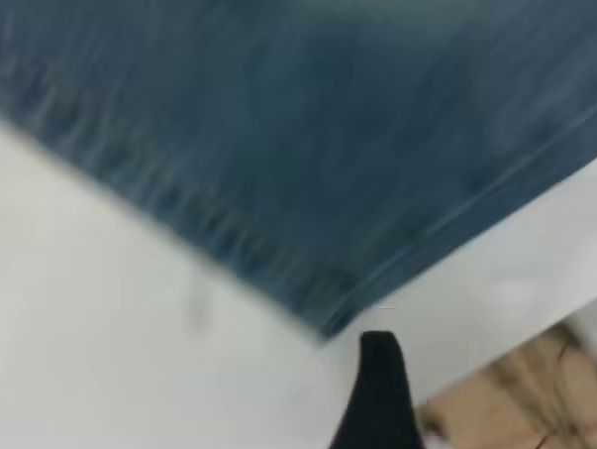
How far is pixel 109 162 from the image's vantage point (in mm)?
163

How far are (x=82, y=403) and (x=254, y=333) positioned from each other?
0.058m

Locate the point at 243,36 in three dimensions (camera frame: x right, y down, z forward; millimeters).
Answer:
(-14, -46, 151)

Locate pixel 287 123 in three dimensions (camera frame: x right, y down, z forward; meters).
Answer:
(-0.003, -0.027, 0.160)

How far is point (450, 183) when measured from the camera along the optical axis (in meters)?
0.166

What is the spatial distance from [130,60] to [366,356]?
95 mm

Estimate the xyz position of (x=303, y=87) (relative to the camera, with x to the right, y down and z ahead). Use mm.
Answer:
(1, -35, 157)

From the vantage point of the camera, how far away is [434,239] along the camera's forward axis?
172 mm

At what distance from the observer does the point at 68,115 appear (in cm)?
15.9

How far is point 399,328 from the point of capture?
0.182m

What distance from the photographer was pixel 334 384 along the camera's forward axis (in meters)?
0.189

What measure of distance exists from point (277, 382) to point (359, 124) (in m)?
0.084

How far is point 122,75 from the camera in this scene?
156 millimetres

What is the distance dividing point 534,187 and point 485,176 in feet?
0.047

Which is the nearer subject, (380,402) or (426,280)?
(380,402)

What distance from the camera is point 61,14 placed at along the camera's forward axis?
150 mm

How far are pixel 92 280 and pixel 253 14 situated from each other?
8.6 cm

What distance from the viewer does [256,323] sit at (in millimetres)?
181

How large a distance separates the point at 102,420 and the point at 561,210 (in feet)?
0.498

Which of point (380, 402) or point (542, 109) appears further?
point (542, 109)
